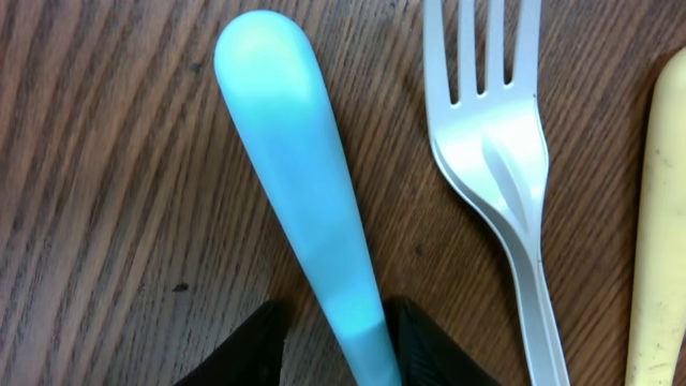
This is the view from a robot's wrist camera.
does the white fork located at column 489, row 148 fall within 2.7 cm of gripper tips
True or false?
false
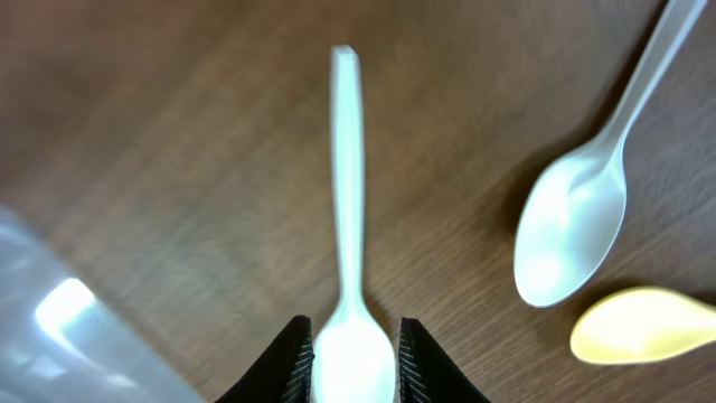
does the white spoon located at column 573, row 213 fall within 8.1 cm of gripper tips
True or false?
false
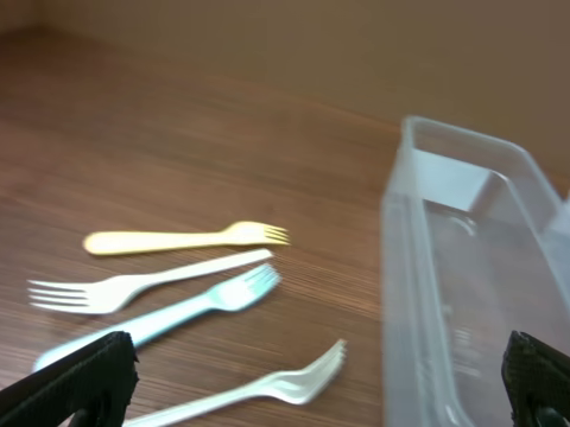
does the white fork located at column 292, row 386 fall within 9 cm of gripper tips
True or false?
false
